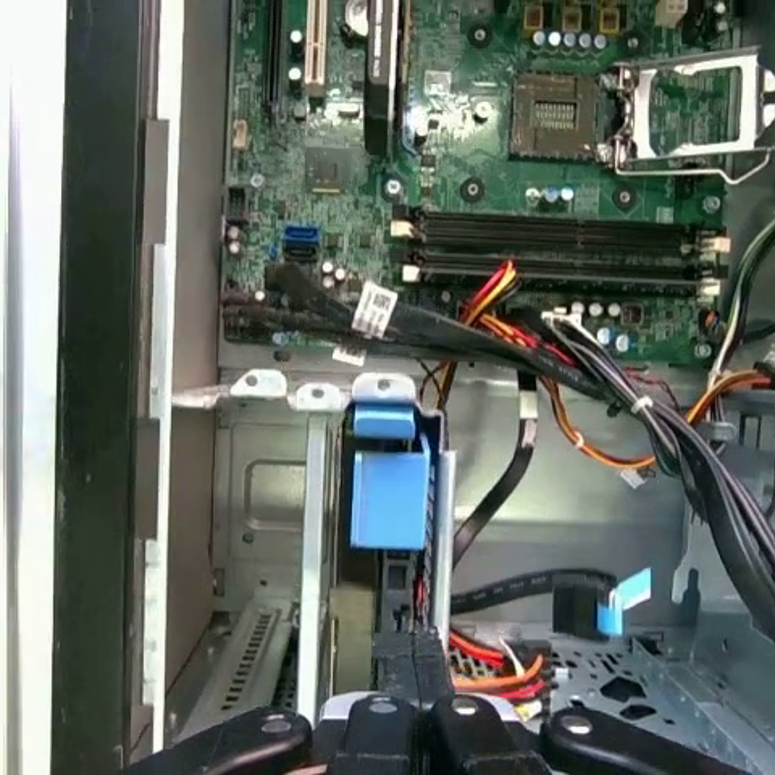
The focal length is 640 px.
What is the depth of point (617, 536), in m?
0.34
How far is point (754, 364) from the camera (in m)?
0.30
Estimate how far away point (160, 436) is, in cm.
16.6
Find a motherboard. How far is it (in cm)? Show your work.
Pixel: (420, 144)
Edges: (227, 164), (724, 183)
Apparent size = sqrt((724 - 227)**2 + (183 - 164)**2) = 497 px
Actual size ~ 24.3 cm
Depth = focal length * actual size / apparent size = 640 * 24.3 / 497 = 31.3 cm
